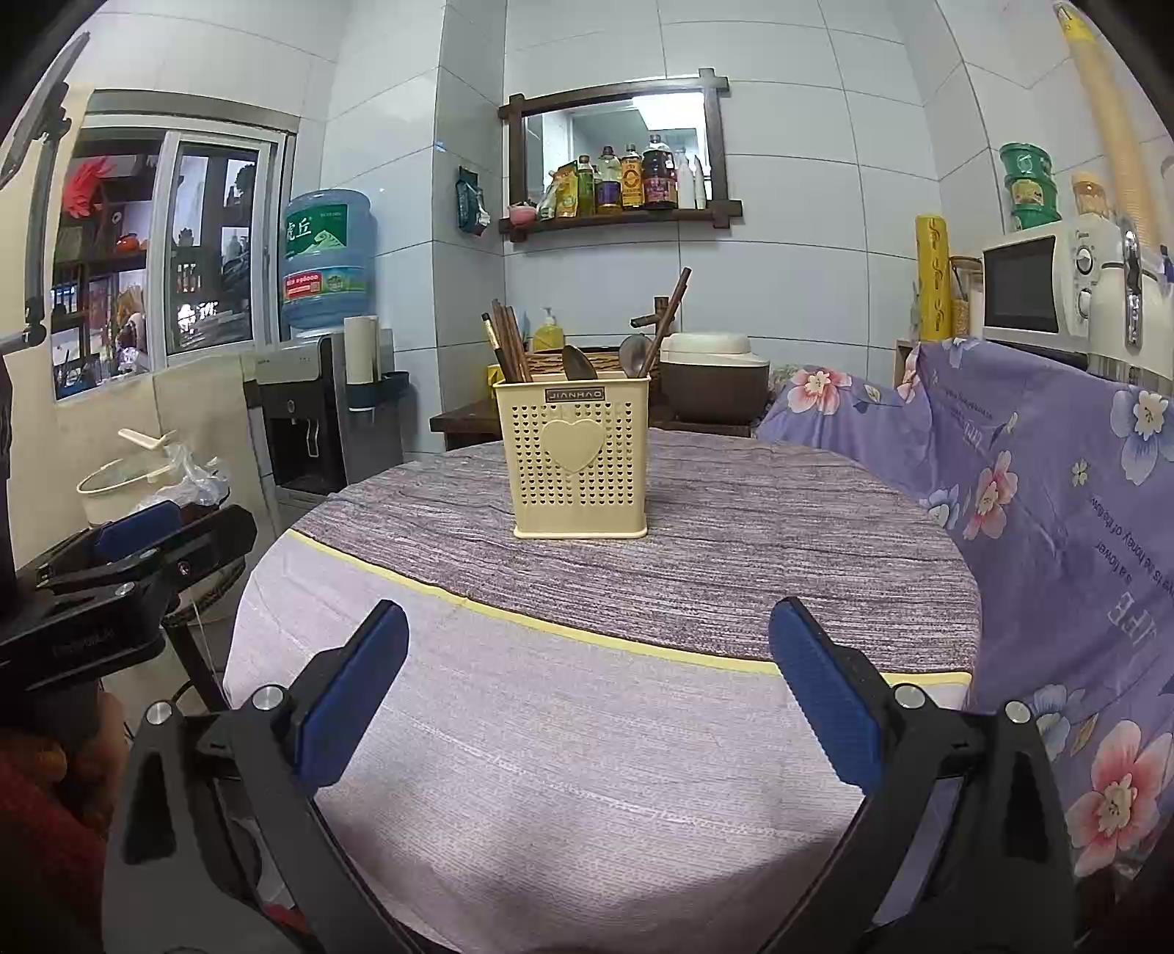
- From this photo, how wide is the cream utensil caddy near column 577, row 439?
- Close to 13.2 cm.
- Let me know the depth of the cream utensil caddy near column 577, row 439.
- Depth: 40.8 cm.
